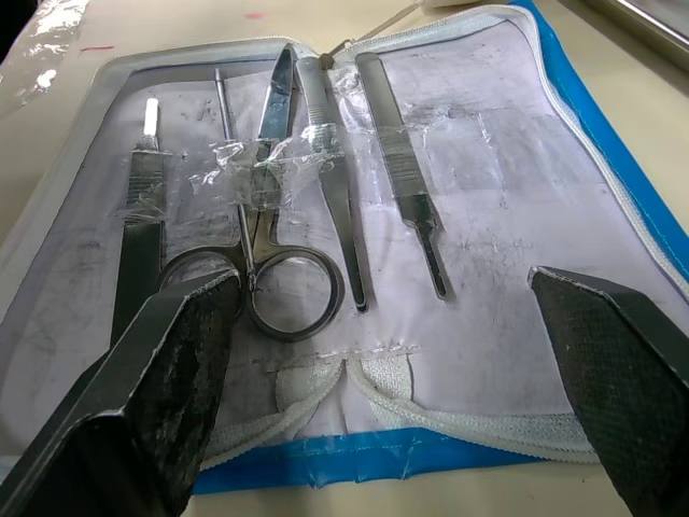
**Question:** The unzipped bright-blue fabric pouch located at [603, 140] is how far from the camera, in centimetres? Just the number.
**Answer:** 12.5

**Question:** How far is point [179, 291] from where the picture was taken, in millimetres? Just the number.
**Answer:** 83

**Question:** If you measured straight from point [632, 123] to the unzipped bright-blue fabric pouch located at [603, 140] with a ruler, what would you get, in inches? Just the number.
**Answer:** 0.6

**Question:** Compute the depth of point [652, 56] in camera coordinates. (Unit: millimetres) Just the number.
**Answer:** 155

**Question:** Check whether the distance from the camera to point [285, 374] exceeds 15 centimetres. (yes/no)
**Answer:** no

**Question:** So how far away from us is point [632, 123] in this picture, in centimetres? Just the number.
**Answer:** 13.0

